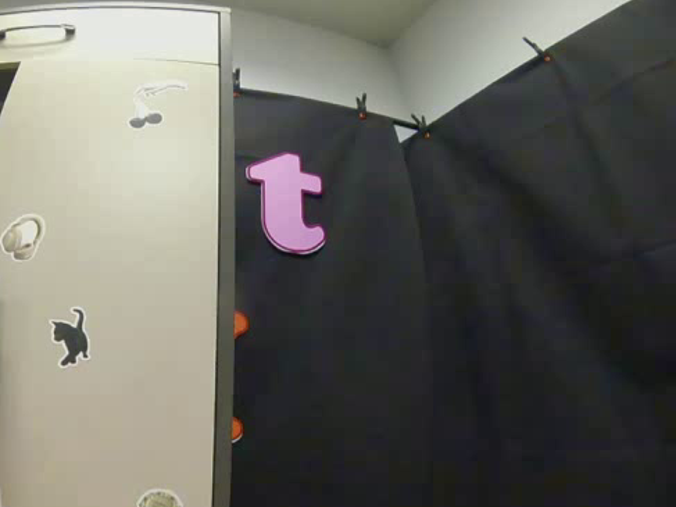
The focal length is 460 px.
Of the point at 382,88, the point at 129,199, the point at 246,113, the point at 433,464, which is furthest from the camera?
the point at 382,88

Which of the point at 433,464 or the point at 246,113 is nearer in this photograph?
the point at 433,464

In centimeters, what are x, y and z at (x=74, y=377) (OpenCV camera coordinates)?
(-22.8, 12.1, 32.2)

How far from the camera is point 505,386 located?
862 mm

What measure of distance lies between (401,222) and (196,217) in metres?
0.782

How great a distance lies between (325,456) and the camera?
0.853 metres

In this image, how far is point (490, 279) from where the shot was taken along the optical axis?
98.5 cm

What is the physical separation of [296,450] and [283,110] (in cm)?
98.4

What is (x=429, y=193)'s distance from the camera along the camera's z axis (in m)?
1.215

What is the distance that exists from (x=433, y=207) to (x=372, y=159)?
0.220m

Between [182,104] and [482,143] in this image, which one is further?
[482,143]

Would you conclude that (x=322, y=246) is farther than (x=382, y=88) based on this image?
No

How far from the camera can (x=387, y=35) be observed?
237.7 cm

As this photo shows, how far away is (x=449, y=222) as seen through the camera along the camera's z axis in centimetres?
112.7

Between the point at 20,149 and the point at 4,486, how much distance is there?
15.46 inches

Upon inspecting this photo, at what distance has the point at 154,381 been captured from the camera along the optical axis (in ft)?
1.173

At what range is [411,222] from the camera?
1.156m

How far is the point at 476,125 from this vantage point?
1113 mm

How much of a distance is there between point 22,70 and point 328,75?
1843 millimetres

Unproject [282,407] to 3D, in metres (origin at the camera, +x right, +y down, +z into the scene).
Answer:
(-0.105, 0.362, 0.865)

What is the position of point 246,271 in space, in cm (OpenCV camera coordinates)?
(-20.1, 4.5, 95.9)

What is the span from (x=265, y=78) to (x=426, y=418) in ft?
5.555

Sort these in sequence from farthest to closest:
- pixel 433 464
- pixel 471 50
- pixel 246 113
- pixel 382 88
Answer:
pixel 382 88
pixel 471 50
pixel 246 113
pixel 433 464
